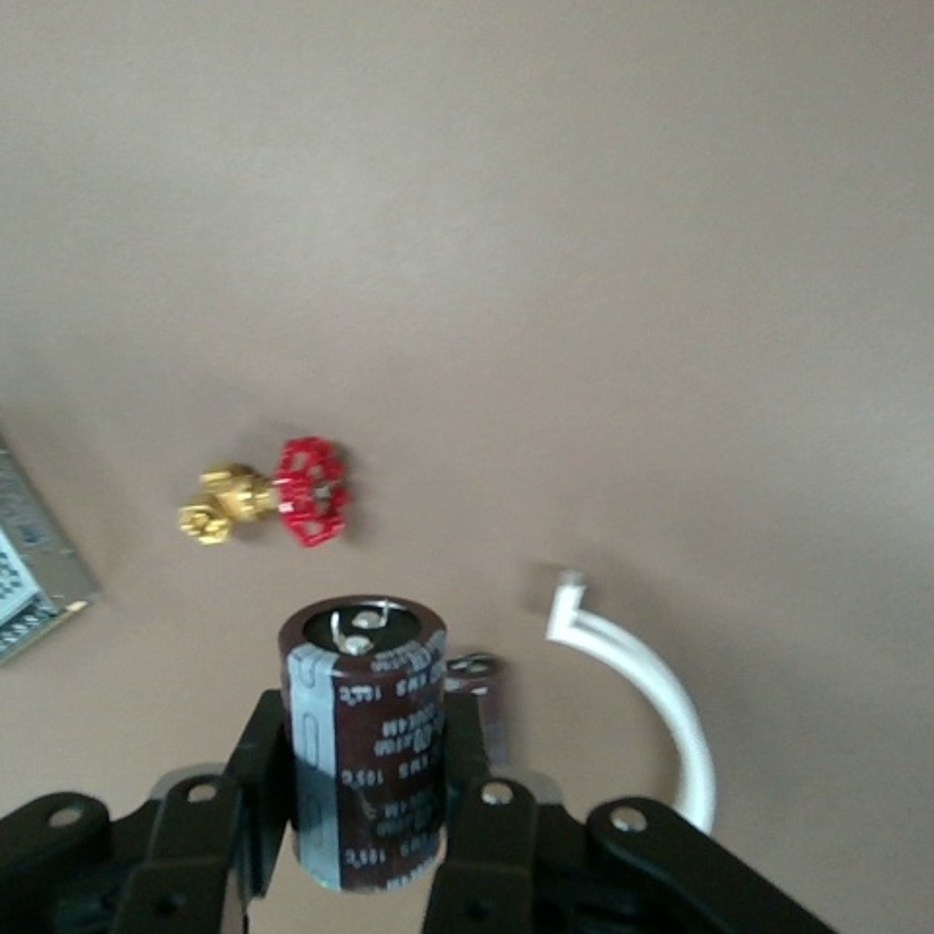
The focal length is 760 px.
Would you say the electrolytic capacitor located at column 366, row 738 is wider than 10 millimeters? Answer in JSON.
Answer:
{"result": true}
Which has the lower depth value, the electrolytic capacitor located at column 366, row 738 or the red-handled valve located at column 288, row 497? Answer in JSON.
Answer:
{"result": "electrolytic capacitor"}
